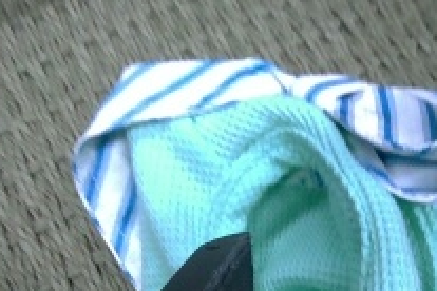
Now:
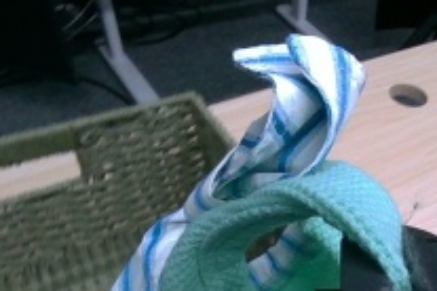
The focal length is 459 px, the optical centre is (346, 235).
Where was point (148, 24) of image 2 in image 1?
out of view
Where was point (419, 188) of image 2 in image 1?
out of view
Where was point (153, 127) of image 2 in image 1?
out of view
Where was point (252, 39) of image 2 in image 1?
out of view
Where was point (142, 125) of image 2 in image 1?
out of view
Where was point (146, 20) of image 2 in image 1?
out of view
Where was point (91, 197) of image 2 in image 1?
out of view
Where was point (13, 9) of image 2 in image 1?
out of view
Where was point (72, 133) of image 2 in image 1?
out of view
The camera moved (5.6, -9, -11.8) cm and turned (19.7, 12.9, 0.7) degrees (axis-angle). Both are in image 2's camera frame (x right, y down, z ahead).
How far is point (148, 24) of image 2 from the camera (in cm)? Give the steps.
Same point in image 1: out of view, so can't triangulate
Depth ≈ 173.3 cm
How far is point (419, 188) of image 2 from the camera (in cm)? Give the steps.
Same point in image 1: out of view, so can't triangulate
Depth ≈ 47.0 cm
